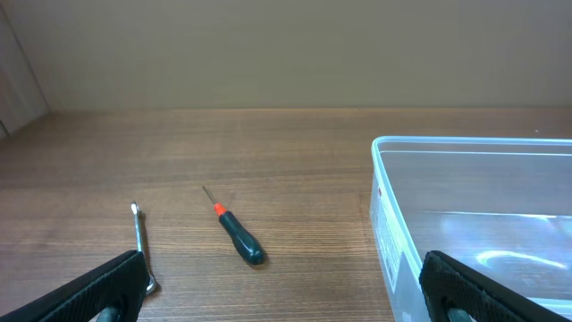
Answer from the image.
1. Would moving the gripper ahead by 0.3 meters leave its fingertips short of the screwdriver near <247, 245>?
No
2. When the screwdriver near <247, 245> is moved to the container near <471, 193>, does it go right or left in the photo?
Right
3. Which is it in the photo: is the container near <471, 193> up or down from the screwdriver near <247, 245>?
Up
4. Is 0.13 meters forward too short, in the sense that the gripper's fingertips would stop short of the container near <471, 193>?
Yes
